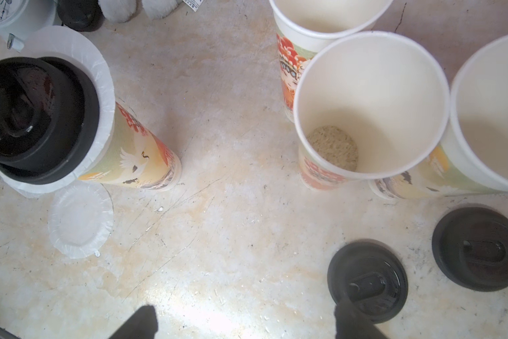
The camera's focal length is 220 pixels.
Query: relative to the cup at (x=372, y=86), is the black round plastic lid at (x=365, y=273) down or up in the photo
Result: Down
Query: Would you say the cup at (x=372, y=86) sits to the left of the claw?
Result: No
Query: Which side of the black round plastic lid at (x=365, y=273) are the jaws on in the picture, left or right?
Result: Left
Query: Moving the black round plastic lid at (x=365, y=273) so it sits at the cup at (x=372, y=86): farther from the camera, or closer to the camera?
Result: Closer
